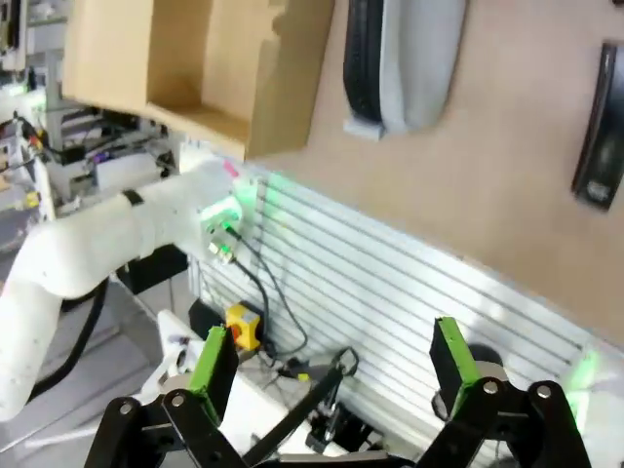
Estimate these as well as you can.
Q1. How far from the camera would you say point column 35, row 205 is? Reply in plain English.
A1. In camera coordinates, point column 35, row 205 has a depth of 170.4 cm.

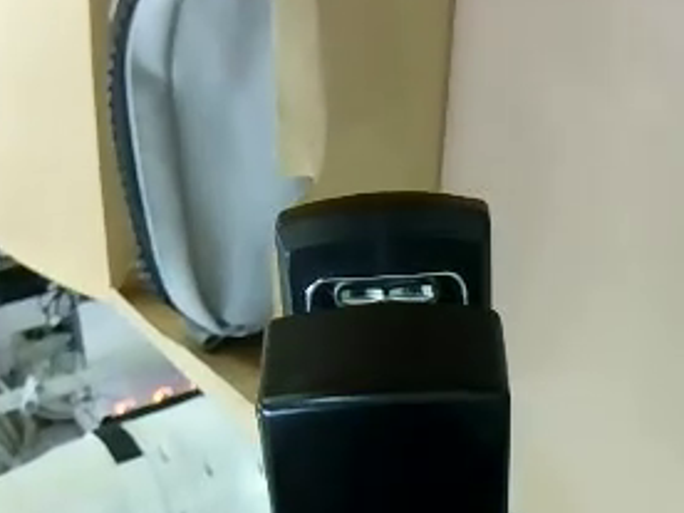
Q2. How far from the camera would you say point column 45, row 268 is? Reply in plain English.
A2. In camera coordinates, point column 45, row 268 has a depth of 56.9 cm.

